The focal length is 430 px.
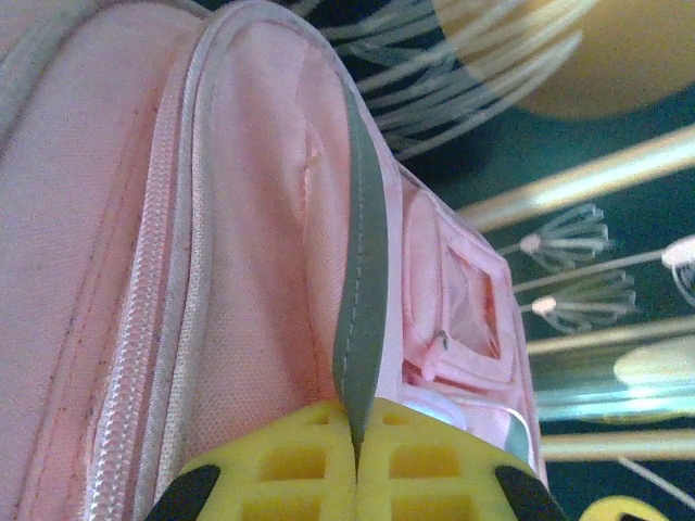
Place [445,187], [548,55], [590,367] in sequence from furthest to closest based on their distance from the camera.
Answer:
1. [590,367]
2. [445,187]
3. [548,55]

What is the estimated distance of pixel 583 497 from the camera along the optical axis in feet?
2.552

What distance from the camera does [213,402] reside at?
3.44 inches

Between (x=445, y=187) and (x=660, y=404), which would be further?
(x=660, y=404)

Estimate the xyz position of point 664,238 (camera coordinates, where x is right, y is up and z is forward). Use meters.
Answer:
(0.328, 0.025, 0.437)

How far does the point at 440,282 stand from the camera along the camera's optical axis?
255 millimetres

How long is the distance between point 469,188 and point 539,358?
0.450 m

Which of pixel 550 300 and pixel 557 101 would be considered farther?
pixel 550 300

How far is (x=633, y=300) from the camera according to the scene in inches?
21.28

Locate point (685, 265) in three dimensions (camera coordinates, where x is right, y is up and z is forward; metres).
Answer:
(0.376, -0.003, 0.470)

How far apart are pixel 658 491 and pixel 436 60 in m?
0.825

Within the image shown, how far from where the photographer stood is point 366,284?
0.311ft

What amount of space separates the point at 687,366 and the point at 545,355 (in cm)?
22.7

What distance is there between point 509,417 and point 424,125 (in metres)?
0.231

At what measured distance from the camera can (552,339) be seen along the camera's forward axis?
0.656m

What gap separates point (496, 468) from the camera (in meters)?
0.063

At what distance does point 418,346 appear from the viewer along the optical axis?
22.8 centimetres
